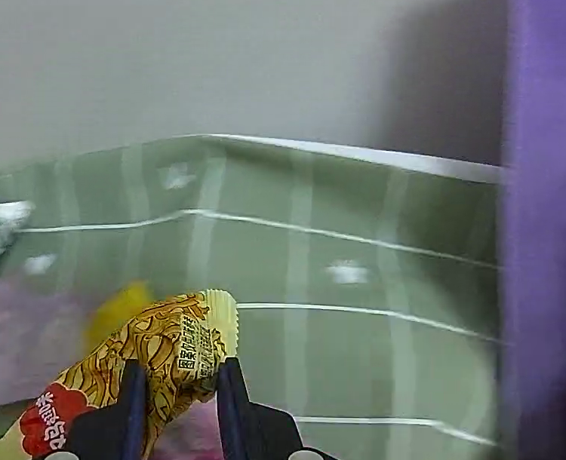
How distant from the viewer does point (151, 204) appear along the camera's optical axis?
0.250 m

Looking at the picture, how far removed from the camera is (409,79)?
22.4 cm

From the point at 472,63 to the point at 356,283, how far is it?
0.127 metres

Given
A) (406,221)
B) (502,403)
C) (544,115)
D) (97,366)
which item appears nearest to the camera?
(97,366)

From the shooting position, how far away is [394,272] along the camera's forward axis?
22.6 centimetres

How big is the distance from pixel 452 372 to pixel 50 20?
26.0 centimetres

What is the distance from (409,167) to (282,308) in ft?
0.302

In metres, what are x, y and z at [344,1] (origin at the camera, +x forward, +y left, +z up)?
(0.200, -0.033, 0.107)

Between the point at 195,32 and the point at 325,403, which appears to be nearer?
the point at 325,403

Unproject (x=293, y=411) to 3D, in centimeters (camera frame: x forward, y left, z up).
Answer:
(19.0, -0.7, -7.7)

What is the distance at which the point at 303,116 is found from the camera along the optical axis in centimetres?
24.1

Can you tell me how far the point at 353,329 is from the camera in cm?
20.3

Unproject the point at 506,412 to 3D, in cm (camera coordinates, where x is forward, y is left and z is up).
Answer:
(20.1, -11.5, -8.6)

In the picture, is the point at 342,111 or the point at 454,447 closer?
the point at 454,447

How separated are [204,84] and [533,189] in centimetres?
16.6

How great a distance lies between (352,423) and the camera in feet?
0.598

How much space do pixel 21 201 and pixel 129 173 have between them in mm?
80

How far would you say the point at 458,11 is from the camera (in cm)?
19.8

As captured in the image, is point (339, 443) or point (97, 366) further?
point (339, 443)

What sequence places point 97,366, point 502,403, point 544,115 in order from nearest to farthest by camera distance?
point 97,366, point 544,115, point 502,403

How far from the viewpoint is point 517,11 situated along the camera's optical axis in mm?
153

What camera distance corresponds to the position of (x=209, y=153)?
244mm

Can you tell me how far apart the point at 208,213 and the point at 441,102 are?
0.137 metres
